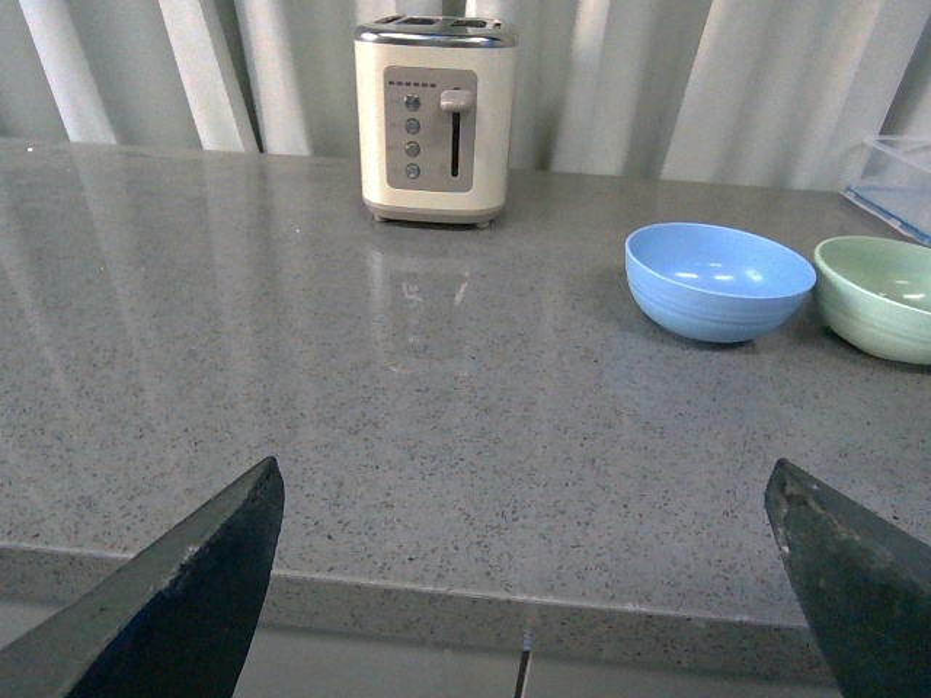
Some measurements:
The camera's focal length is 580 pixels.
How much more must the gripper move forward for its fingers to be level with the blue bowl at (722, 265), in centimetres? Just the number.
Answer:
37.4
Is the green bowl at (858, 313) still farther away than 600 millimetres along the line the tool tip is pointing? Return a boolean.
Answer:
False
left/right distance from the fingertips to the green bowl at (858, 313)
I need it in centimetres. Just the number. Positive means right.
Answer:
26.3
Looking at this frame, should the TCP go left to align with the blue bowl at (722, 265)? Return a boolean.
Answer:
False
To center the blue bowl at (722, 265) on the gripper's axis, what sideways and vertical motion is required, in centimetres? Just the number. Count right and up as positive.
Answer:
20.4, -10.3
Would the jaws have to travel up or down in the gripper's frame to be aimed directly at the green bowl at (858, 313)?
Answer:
down
